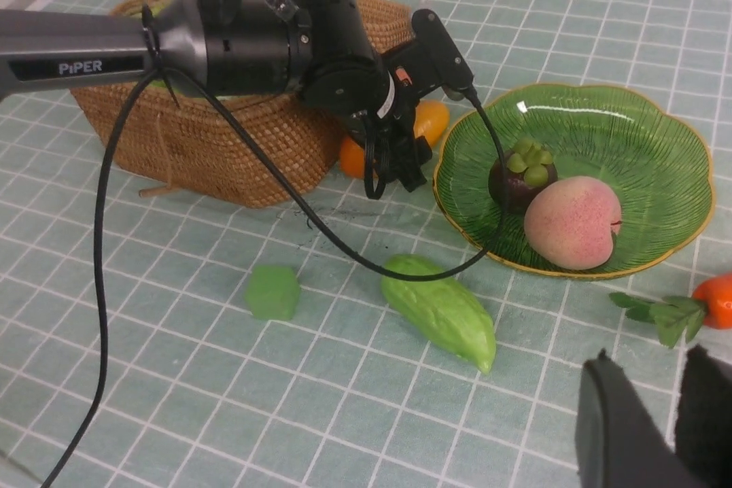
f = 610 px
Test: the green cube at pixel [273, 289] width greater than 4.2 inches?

nope

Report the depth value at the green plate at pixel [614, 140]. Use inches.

approx. 24.5 inches

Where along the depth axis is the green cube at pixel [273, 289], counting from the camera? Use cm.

approx. 52.7 centimeters

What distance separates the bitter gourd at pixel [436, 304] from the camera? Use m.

approx. 0.493 meters

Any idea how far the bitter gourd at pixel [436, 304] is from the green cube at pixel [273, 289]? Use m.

approx. 0.143 meters

